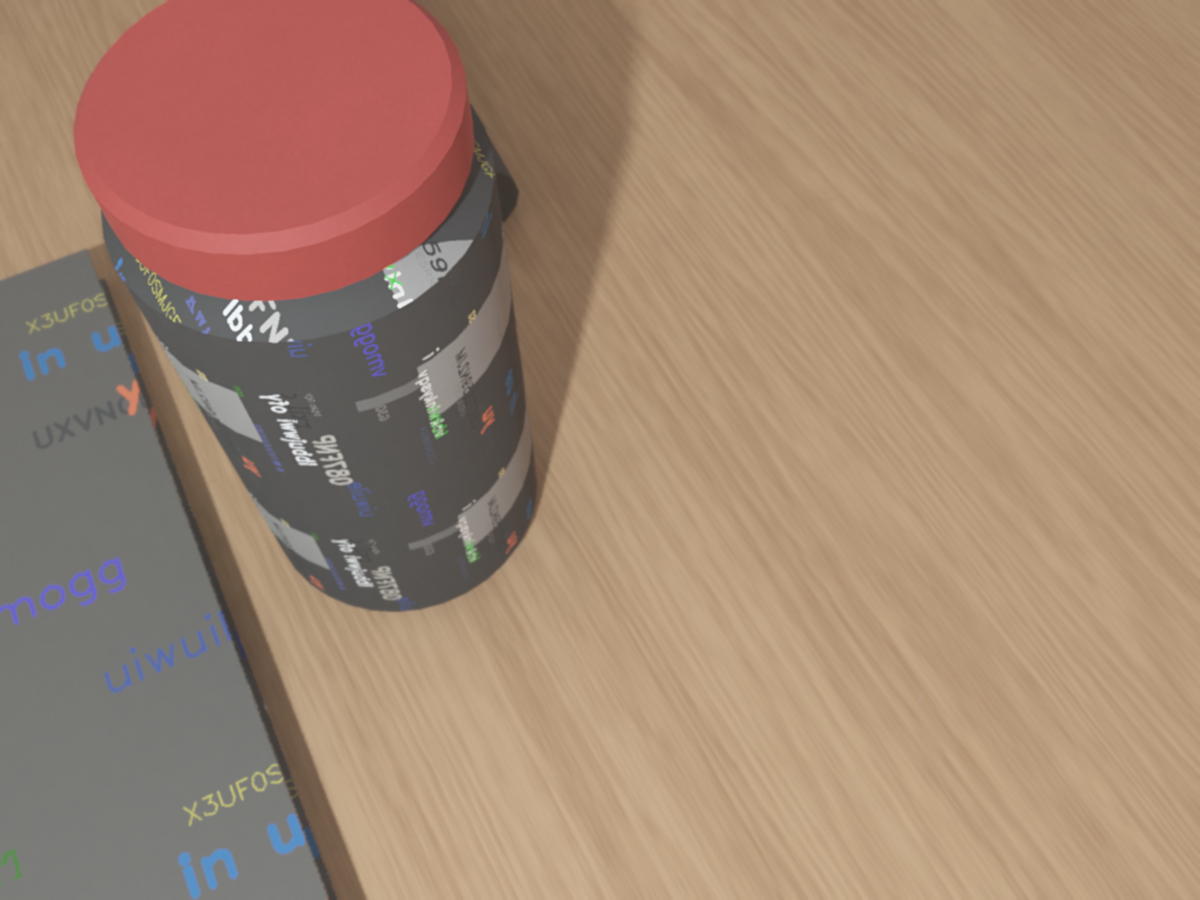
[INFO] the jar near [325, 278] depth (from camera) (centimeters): 17.8
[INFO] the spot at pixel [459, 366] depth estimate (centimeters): 21.1
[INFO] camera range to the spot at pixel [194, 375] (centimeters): 20.4
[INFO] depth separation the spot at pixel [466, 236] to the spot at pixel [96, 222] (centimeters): 15.6
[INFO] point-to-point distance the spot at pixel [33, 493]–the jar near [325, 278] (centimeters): 15.1
